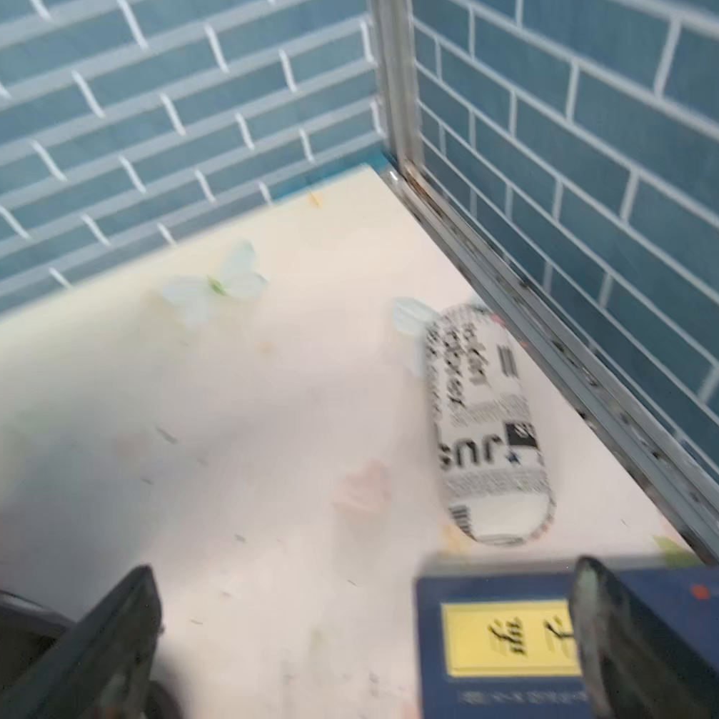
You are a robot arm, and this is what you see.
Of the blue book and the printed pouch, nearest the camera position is the blue book.
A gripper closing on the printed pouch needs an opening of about 2.4 inches.
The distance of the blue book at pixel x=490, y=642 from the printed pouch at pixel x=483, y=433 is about 4.2 inches.
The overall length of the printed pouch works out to 6.4 inches.
